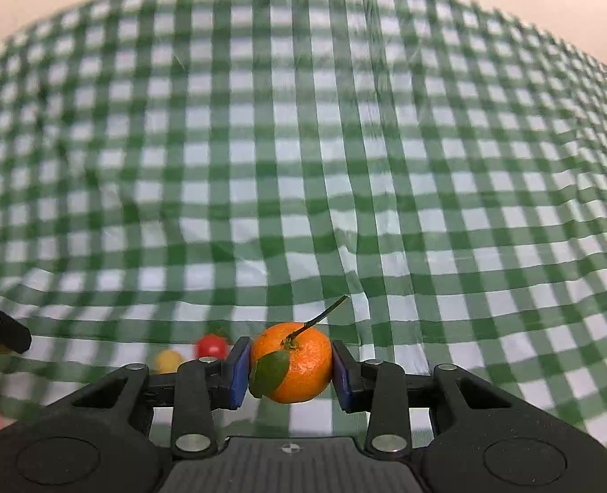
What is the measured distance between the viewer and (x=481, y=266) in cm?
34.4

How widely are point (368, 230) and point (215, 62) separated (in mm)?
335

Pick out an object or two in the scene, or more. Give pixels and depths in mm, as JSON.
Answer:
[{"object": "tomato", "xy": [211, 346], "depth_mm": 269}, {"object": "yellow fruit", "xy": [167, 360], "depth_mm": 255}, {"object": "mandarin", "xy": [295, 364], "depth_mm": 116}]

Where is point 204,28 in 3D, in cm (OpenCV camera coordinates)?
(-14.7, -34.0, 41.6)

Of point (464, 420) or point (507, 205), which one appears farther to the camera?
point (507, 205)

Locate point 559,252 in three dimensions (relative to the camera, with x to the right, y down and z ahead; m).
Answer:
(0.330, 0.002, 0.335)

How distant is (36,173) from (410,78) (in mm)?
597

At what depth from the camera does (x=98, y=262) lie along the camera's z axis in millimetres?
376

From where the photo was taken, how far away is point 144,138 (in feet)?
1.340

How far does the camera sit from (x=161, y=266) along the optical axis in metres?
0.374

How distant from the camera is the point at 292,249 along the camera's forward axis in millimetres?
374

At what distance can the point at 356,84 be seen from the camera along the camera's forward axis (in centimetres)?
45.3

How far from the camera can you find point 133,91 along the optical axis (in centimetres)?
40.9

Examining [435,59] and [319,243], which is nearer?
[319,243]

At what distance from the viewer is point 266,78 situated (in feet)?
1.453

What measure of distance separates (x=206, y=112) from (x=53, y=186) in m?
0.253

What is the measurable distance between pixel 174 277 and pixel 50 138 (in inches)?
12.45

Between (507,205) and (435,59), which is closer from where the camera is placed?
(507,205)
